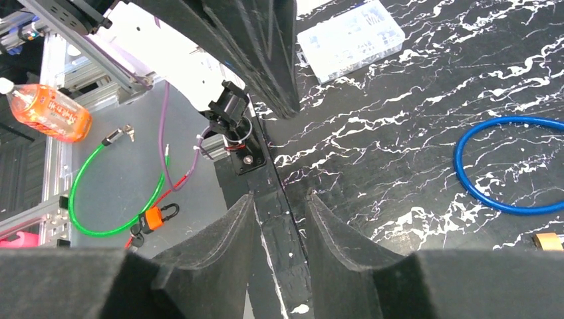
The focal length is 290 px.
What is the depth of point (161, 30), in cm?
44.3
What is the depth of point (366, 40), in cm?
62.1
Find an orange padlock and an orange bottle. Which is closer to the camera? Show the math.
Orange padlock: at (155, 217), depth: about 59.9 cm
Orange bottle: at (50, 112), depth: about 67.8 cm
Depths: 59.9 < 67.8
Answer: orange padlock
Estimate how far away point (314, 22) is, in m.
0.727
